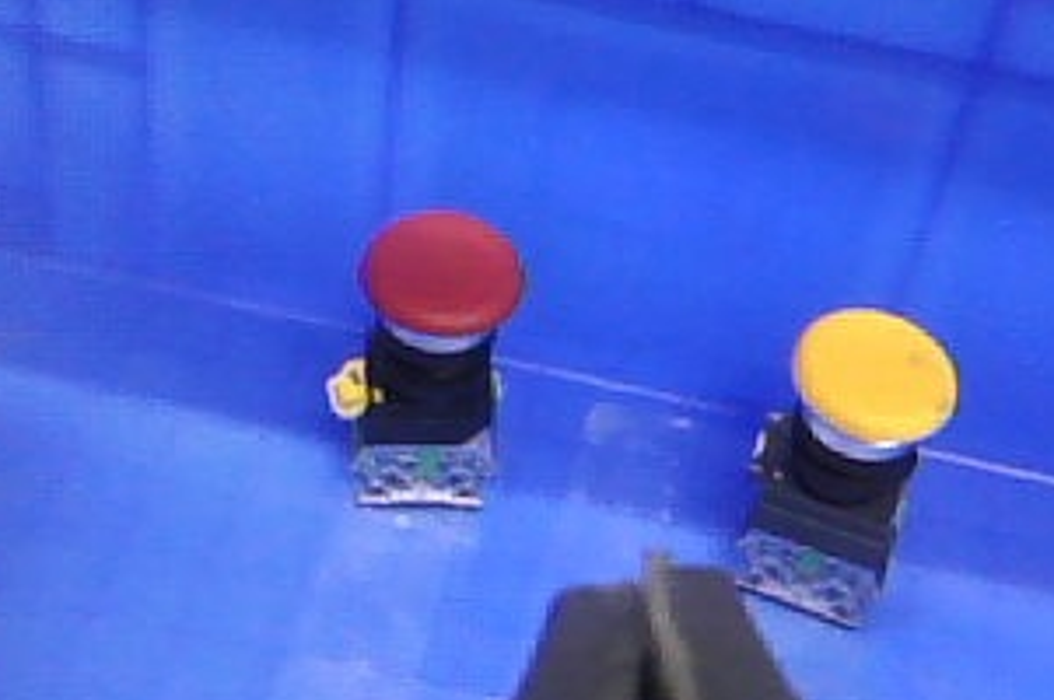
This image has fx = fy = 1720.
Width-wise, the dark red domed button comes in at 1.5in.
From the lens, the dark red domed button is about 15.8in away.
